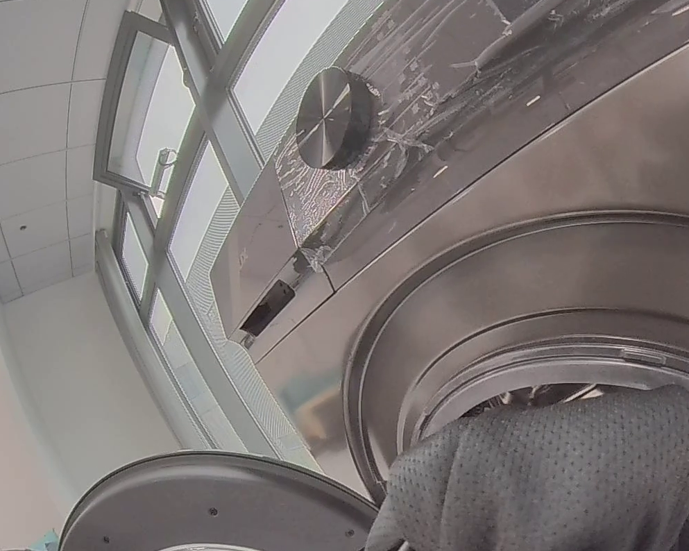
From the camera's viewpoint, the closer of the surface at 216,39 and the surface at 434,60 is the surface at 434,60.
The surface at 678,364 lies at a distance from the surface at 395,65 of about 206 mm.
From the lens, the surface at 189,90 is about 1823 mm away.
The surface at 395,65 has a depth from the camera of 178 mm.
The z-distance from the camera to the surface at 678,364 is 112 mm.
The surface at 189,90 and the surface at 172,116 sit about 289 mm from each other.
Of the surface at 540,259 and the surface at 172,116, the lower depth value goes to the surface at 540,259.
